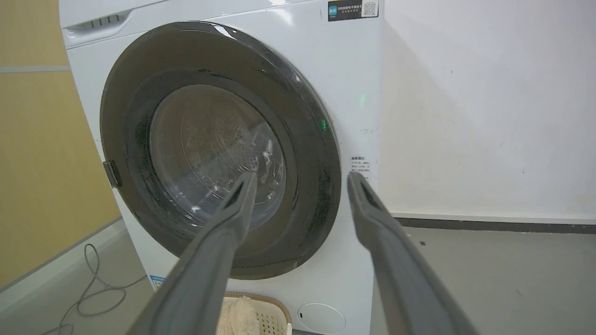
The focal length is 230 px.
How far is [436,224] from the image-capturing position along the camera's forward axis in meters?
0.923

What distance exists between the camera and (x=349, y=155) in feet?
1.222

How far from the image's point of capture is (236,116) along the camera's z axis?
425mm

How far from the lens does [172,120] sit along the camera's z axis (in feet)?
1.485

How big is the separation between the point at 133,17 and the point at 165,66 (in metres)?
0.122

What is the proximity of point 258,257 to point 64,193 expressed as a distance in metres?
0.953

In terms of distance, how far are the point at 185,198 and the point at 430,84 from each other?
808mm

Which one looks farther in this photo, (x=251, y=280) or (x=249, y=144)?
(x=251, y=280)

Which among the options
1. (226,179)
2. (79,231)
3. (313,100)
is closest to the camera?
(313,100)

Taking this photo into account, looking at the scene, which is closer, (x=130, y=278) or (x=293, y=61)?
(x=293, y=61)

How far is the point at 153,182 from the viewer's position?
0.497 m

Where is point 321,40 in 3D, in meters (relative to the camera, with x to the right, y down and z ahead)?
(0.034, -0.180, 0.326)

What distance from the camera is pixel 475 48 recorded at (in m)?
0.675

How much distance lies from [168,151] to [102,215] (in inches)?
34.00

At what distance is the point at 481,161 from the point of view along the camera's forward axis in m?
0.796

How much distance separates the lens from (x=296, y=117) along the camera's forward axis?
33.3 cm

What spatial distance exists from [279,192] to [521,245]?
96.1 cm

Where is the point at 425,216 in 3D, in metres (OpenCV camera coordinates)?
(0.521, 0.204, 0.918)

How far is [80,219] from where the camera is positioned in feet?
3.077

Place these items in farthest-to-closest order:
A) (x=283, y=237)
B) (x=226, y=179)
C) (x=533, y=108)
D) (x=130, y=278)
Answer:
(x=130, y=278), (x=533, y=108), (x=226, y=179), (x=283, y=237)

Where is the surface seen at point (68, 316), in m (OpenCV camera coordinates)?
(-0.736, 0.488, 0.684)

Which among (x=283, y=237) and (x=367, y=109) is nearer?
(x=367, y=109)

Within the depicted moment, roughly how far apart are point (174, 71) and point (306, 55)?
0.214 metres
